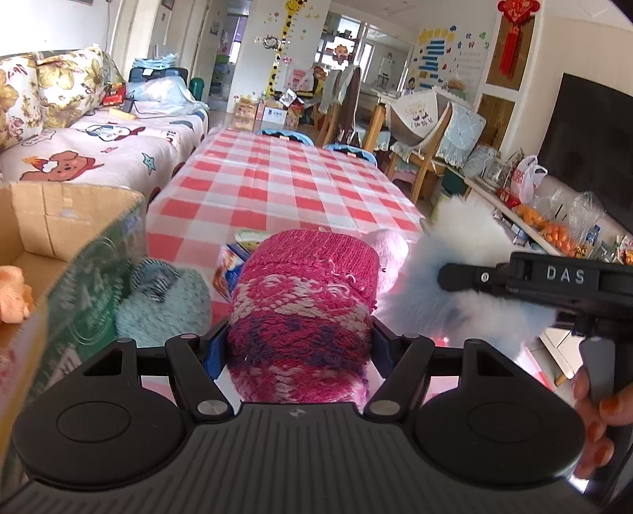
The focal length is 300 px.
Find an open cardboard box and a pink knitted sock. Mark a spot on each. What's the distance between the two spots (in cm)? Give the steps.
Open cardboard box: at (59, 237), depth ≈ 23.9 cm
Pink knitted sock: at (302, 312), depth ≈ 10.9 cm
Offset across the image ≈ 26.8 cm
Depth offset = 23.9 - 10.9 = 13.0 cm
Distance = √(offset across the image² + depth offset²) = √(26.8² + 13.0²) = 29.8 cm
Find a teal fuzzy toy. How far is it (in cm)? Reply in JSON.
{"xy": [166, 304], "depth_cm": 20.1}
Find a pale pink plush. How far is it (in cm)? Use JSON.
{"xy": [390, 246], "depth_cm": 32.8}
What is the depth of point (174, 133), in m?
1.074
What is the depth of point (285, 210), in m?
0.501
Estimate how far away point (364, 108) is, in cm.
218.0
